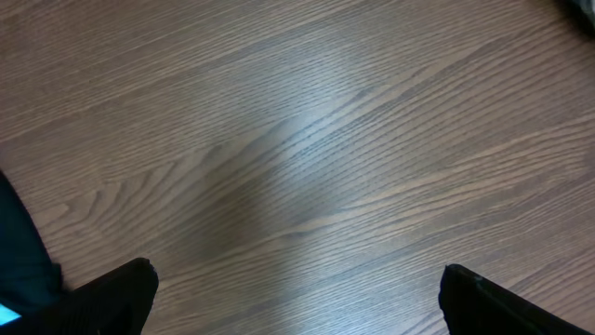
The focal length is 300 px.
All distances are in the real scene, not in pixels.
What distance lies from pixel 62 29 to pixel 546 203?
0.603m

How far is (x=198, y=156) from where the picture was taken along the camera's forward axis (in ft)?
1.136

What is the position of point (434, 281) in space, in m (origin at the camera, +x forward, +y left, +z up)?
(0.369, -0.167, -0.139)

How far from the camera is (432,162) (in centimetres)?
36.1

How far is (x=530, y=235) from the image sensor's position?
14.64 inches

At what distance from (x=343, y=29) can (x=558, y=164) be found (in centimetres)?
31.1

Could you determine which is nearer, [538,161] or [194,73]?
[194,73]

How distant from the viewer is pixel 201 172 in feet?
1.140

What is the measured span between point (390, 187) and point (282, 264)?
0.157 metres

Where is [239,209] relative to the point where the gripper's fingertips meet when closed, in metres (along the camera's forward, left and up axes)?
(0.257, 0.068, -0.014)

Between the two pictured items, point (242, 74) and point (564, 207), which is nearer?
point (242, 74)

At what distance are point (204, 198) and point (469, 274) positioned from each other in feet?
1.013

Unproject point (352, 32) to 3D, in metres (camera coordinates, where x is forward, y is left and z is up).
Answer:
(0.348, -0.062, 0.158)

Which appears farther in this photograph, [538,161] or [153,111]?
[538,161]

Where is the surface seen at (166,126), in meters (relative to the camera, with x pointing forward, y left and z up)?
(0.343, 0.150, 0.048)

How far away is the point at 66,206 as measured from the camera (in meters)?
0.341

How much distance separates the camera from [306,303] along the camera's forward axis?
36.2 centimetres

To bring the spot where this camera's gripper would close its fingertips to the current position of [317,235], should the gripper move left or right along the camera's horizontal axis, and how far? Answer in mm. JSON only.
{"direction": "right", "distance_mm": 23}

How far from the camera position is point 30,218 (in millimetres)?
338

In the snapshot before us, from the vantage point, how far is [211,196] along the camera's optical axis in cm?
34.9

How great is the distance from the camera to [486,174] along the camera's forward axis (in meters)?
0.365

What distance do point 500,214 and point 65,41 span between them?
0.546 meters

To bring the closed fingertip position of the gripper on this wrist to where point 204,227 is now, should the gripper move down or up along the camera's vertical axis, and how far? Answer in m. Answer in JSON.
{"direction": "down", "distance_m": 0.035}

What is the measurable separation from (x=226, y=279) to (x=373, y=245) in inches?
7.05

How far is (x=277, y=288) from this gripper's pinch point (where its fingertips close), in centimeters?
28.6
